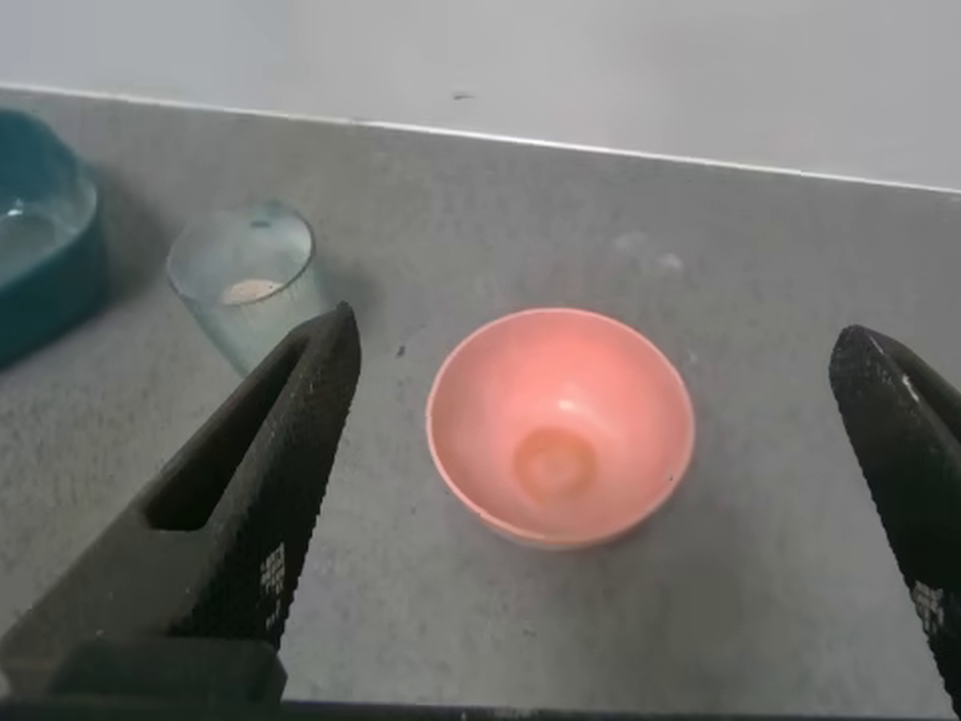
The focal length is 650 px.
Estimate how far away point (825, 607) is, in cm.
37.5
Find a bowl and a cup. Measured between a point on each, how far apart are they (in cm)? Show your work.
Bowl: at (561, 425), depth: about 43.2 cm
Cup: at (249, 281), depth: about 42.8 cm
Gap in the image plane: about 22.7 cm
Depth gap = 43.2 - 42.8 = 0.4 cm
Total distance = sqrt(gap in the image plane^2 + depth gap^2) = sqrt(22.7^2 + 0.4^2) = 22.7 cm
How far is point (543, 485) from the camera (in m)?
0.409
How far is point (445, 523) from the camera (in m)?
0.398
